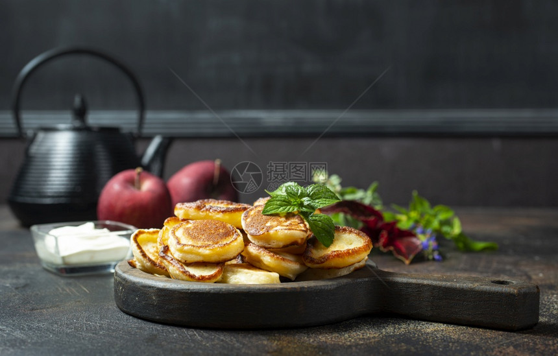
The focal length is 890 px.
The direct distance between the black cast iron teapot seen at (74, 155) and the red apple seen at (135, 200) works out to 142mm.
Looking through the camera, the golden brown pancake seen at (204, 241) is about 645mm away.
The camera sees pixel (310, 205) at a depth of 679mm.
